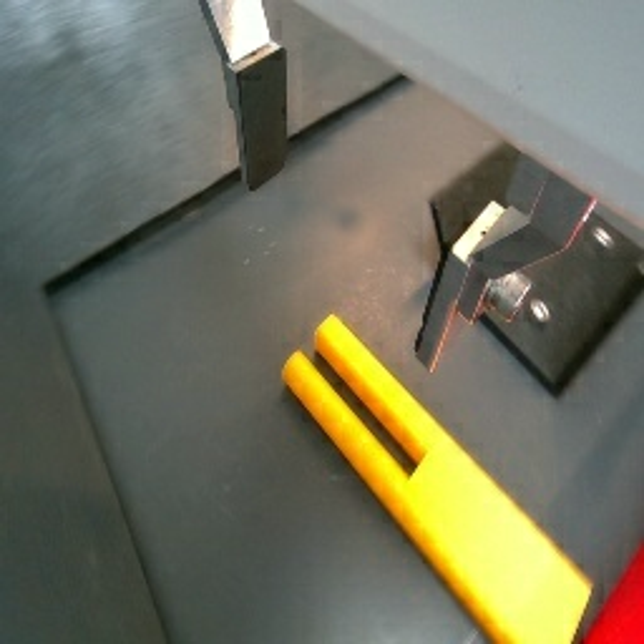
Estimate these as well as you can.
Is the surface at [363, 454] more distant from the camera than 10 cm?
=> yes
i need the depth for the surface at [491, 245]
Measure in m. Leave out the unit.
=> 0.097
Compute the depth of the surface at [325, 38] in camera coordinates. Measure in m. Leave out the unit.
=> 0.315
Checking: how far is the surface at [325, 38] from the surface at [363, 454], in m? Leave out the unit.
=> 0.254
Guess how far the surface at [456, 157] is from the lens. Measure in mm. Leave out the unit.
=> 313
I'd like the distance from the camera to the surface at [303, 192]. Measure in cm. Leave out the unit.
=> 29.0
